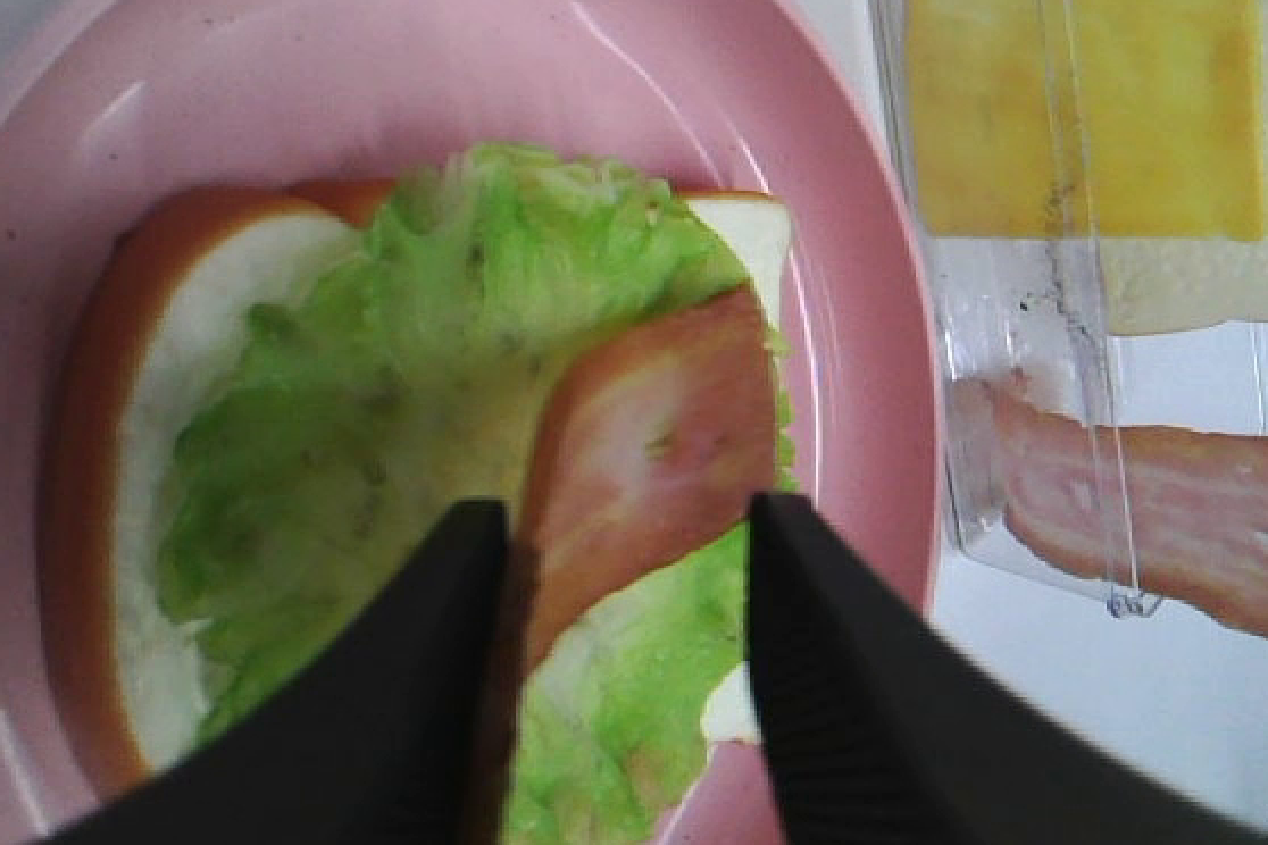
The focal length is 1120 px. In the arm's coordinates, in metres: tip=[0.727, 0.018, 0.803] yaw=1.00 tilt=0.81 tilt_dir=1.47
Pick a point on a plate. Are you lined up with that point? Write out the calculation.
Plate: at (371, 12)
Where the gripper would land, going straight down: (402, 506)
Gap right in the image ≈ 0.011 m (measured in the arm's xy plane; from this camera angle, the point appears left of the landing spot)
Gap up in the image ≈ 0.072 m
Image right, in the arm's axes = (cos(yaw), sin(yaw)) = (cos(1.00), sin(1.00)) = (0.540, 0.841)
Image up, in the arm's axes = (-sin(yaw), cos(yaw)) = (-0.841, 0.540)
Move = gap right * image right + gap up * image up = 0.011 * (0.540, 0.841) + 0.072 * (-0.841, 0.540) = (-0.055, 0.048) m
Target = tip + move = (0.727, 0.018) + (-0.055, 0.048) = (0.672, 0.066) m
Length of the move = sqrt((-0.055)^2 + 0.048^2) = 0.073 m
Lined up (within 0.02 m)? 0.073 >= 0.02, so no
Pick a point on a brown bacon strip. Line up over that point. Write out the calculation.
Brown bacon strip: at (1235, 525)
Where the gripper would land, going straight down: (402, 506)
Gap right in the image ≈ 0.190 m
Gap up in the image ≈ -0.023 m
Image right, in the arm's axes = (cos(yaw), sin(yaw)) = (cos(1.00), sin(1.00)) = (0.540, 0.841)
Image up, in the arm's axes = (-sin(yaw), cos(yaw)) = (-0.841, 0.540)
Move = gap right * image right + gap up * image up = 0.190 * (0.540, 0.841) + (-0.023) * (-0.841, 0.540) = (0.122, 0.147) m
Target = tip + move = (0.727, 0.018) + (0.122, 0.147) = (0.849, 0.165) m
Length of the move = sqrt(0.122^2 + 0.147^2) = 0.191 m
Lined up before moving (within 0.02 m)? 0.191 >= 0.02, so no
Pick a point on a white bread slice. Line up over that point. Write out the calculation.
White bread slice: at (1169, 285)
Where the gripper would land, going straight down: (402, 506)
Gap right in the image ≈ 0.290 m
Gap up in the image ≈ 0.028 m
Image right, in the arm's axes = (cos(yaw), sin(yaw)) = (cos(1.00), sin(1.00)) = (0.540, 0.841)
Image up, in the arm's axes = (-sin(yaw), cos(yaw)) = (-0.841, 0.540)
Move = gap right * image right + gap up * image up = 0.290 * (0.540, 0.841) + 0.028 * (-0.841, 0.540) = (0.133, 0.259) m
Target = tip + move = (0.727, 0.018) + (0.133, 0.259) = (0.860, 0.277) m
Length of the move = sqrt(0.133^2 + 0.259^2) = 0.291 m
Lined up before moving (within 0.02 m)? 0.291 >= 0.02, so no
